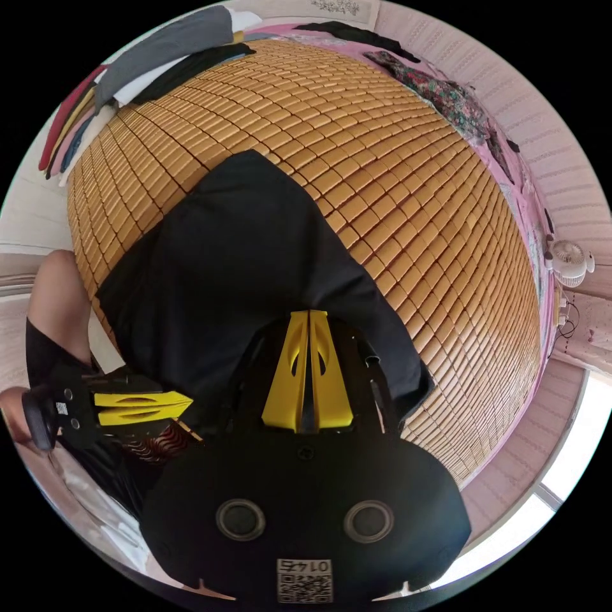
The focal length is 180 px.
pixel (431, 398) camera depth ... 0.22 m
